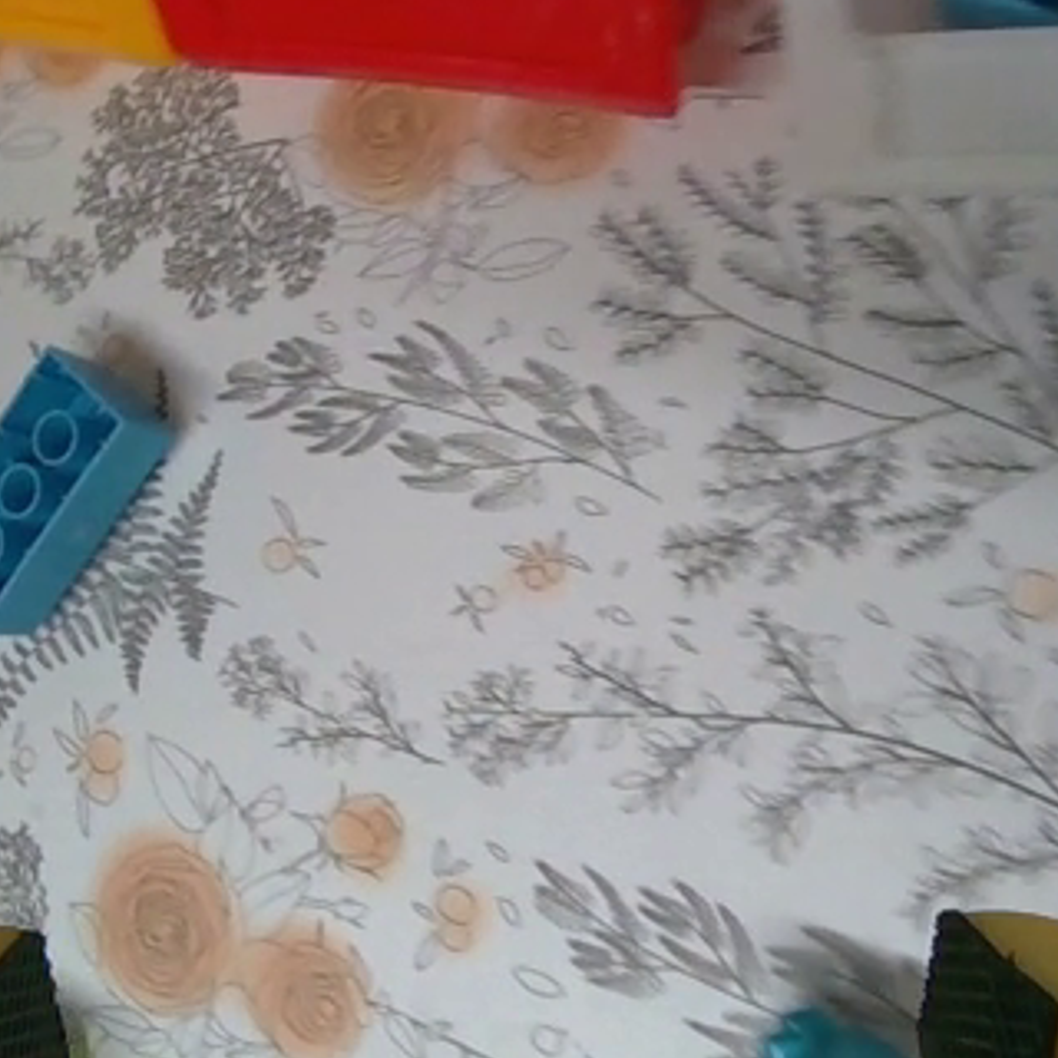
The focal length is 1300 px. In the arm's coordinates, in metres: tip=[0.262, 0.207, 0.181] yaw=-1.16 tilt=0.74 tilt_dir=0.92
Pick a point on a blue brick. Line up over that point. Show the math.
Blue brick: pixel (44, 490)
Going straight down, the gripper lands at: (844, 824)
Offset right in the image: about -0.174 m
Offset up in the image: about 0.076 m
Image right, in the arm's axes = (cos(yaw), sin(yaw)) = (cos(-1.16), sin(-1.16)) = (0.399, -0.917)
Image up, in the arm's axes = (-sin(yaw), cos(yaw)) = (0.917, 0.399)
Move = offset right * image right + offset up * image up = -0.174 * (0.399, -0.917) + 0.076 * (0.917, 0.399) = (0.000, 0.190) m
New position = tip + move = (0.262, 0.207) + (0.000, 0.190) = (0.262, 0.397) m
Length of the move = sqrt(0.000^2 + 0.190^2) = 0.190 m
Lined up before the move (within 0.02 m)? 0.190 >= 0.02, so no
